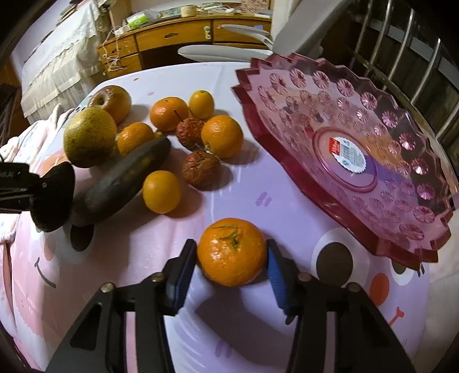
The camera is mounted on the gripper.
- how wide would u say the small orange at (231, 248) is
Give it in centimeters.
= 4.2
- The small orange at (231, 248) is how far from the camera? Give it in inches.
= 3.8
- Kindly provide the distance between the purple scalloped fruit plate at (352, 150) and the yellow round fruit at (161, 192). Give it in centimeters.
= 21.6
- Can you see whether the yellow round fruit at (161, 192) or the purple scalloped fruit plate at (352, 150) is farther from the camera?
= purple scalloped fruit plate
